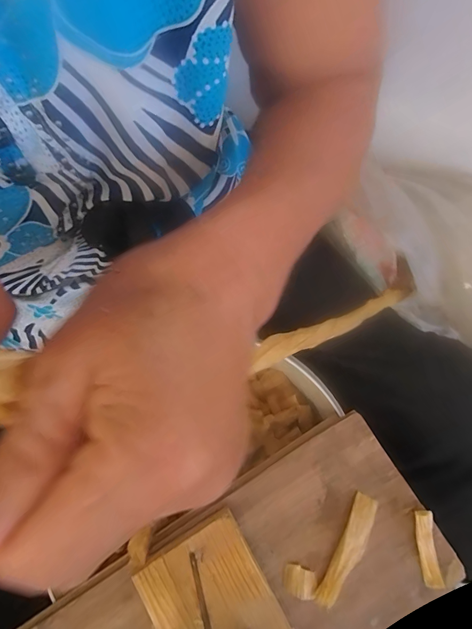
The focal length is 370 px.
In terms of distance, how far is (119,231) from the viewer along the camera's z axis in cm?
22.7

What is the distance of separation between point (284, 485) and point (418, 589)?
13.4 cm

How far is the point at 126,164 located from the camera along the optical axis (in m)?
0.194

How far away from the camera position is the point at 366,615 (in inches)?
11.84

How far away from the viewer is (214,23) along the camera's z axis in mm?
156

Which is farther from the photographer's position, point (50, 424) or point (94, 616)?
point (94, 616)

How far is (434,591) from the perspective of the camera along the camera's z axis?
0.305 metres

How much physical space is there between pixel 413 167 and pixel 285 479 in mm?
416

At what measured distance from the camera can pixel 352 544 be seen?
303mm

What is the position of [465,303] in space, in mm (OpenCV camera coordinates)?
(227, -11, 367)

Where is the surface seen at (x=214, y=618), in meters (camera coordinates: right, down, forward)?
(-0.016, 0.230, 0.281)

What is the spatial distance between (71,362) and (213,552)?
262 mm

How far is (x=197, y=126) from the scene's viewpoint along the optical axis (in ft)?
0.663

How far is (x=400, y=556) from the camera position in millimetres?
312

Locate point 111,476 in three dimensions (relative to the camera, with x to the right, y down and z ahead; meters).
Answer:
(-0.029, 0.037, 0.085)

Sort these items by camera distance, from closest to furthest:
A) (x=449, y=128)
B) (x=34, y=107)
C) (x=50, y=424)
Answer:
(x=50, y=424)
(x=34, y=107)
(x=449, y=128)

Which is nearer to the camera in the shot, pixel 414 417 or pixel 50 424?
pixel 50 424

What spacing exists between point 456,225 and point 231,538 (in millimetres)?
363

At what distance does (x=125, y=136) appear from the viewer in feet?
0.590

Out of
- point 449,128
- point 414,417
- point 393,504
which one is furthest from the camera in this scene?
point 449,128

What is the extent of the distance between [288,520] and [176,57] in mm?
333

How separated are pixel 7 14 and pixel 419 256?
1.072 ft

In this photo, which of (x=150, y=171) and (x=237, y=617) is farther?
(x=237, y=617)
